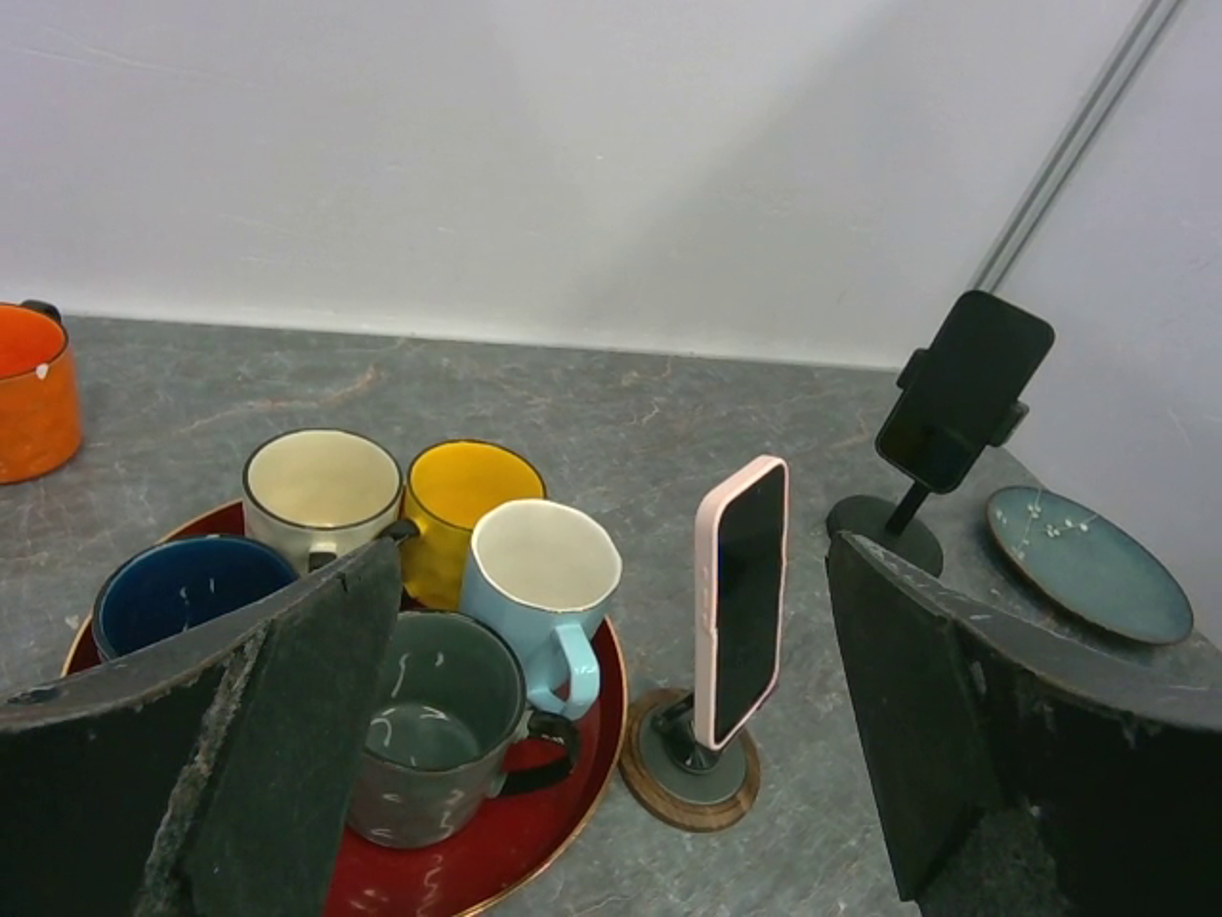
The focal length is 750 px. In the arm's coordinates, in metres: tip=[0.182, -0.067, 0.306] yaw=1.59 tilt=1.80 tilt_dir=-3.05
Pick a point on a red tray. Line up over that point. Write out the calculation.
Red tray: at (516, 839)
Going straight down, the gripper lands: below the picture
Offset right in the picture: about 0.030 m
Offset up in the picture: about 0.086 m
Picture right, in the arm's axes = (cos(yaw), sin(yaw)) = (cos(1.59), sin(1.59)) = (-0.019, 1.000)
Picture up, in the arm's axes = (-sin(yaw), cos(yaw)) = (-1.000, -0.019)
Move = offset right * picture right + offset up * picture up = 0.030 * (-0.019, 1.000) + 0.086 * (-1.000, -0.019) = (-0.087, 0.028) m
New position = tip + move = (0.182, -0.067) + (-0.087, 0.028) = (0.095, -0.039) m
Distance to move = sqrt((-0.087)^2 + 0.028^2) = 0.091 m
Already lined up (within 0.02 m)? 0.091 >= 0.02, so no
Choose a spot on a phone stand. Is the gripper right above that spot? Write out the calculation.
Phone stand: at (697, 788)
Going straight down, the gripper lands: below the picture
Offset right in the picture: about 0.133 m
Offset up in the picture: about 0.130 m
Picture right, in the arm's axes = (cos(yaw), sin(yaw)) = (cos(1.59), sin(1.59)) = (-0.019, 1.000)
Picture up, in the arm's axes = (-sin(yaw), cos(yaw)) = (-1.000, -0.019)
Move = offset right * picture right + offset up * picture up = 0.133 * (-0.019, 1.000) + 0.130 * (-1.000, -0.019) = (-0.133, 0.131) m
New position = tip + move = (0.182, -0.067) + (-0.133, 0.131) = (0.049, 0.064) m
Distance to move = sqrt((-0.133)^2 + 0.131^2) = 0.187 m
Lined up (within 0.02 m)? 0.187 >= 0.02, so no
